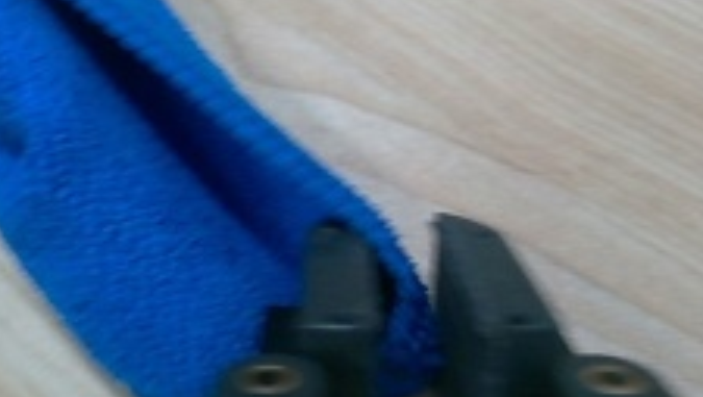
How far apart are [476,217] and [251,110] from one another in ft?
0.15

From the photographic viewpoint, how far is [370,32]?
0.14 metres

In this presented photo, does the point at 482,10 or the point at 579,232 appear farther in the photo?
the point at 482,10

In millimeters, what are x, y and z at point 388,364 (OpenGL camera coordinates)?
(5, -22, -88)

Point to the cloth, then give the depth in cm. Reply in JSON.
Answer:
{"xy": [85, 167], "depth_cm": 9.8}

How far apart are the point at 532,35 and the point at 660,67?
26 mm

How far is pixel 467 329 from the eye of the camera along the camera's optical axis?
78mm

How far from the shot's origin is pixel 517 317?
2.91 inches

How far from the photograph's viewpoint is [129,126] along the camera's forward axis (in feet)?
0.35

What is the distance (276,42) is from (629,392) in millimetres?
103

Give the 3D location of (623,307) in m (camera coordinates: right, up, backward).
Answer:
(0.045, -0.018, -0.113)

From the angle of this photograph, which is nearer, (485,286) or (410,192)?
(485,286)

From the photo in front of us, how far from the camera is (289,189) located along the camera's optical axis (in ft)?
0.32

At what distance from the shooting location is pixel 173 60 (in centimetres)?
10.5

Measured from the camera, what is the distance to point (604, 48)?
13.9cm

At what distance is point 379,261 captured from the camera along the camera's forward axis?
92 millimetres

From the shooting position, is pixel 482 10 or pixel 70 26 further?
pixel 482 10
